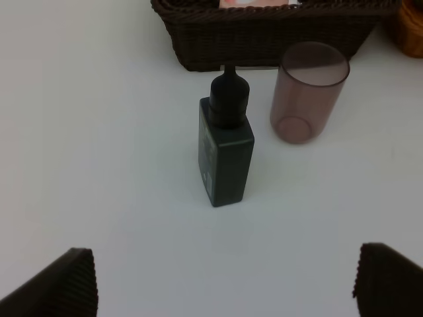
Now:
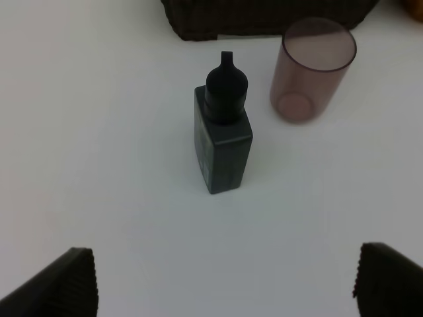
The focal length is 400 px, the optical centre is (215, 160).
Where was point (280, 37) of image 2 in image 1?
[278, 68]
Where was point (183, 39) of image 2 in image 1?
[188, 70]
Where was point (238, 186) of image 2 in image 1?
[241, 199]
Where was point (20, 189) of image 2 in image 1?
[27, 200]
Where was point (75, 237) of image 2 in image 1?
[78, 245]
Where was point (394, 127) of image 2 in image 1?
[390, 148]
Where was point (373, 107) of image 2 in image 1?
[369, 130]
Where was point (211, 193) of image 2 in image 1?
[213, 205]
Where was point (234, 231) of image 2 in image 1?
[237, 241]
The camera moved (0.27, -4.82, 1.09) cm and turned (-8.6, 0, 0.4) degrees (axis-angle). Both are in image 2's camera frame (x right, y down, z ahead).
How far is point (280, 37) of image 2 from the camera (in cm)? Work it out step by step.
Same point in image 1: (278, 68)
Lens distortion: small
Corrected for the turn = (278, 68) rotated by (8.6, 0, -0.4) degrees = (280, 2)
Disparity in y = 2 - 37 = -35 px
Pixels from centre = 2 - 160 = -158 px
Depth = (focal length × move down - pixels from centre × move ahead) / disparity = (400 × (-4.82) - (-158) × 1.09) / (-35) = (-1928 - (-172.22)) / (-35) = -1755.78 / (-35) = 50.2 cm
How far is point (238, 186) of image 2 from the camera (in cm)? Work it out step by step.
Same point in image 1: (241, 199)
Lens distortion: small
Corrected for the turn = (241, 199) rotated by (8.6, 0, -0.4) degrees = (241, 139)
Disparity in y = 139 - 186 = -47 px
Pixels from centre = 139 - 160 = -21 px
Depth = (focal length × move down - pixels from centre × move ahead) / disparity = (400 × (-4.82) - (-21) × 1.09) / (-47) = (-1928 - (-22.89)) / (-47) = -1905.11 / (-47) = 40.5 cm
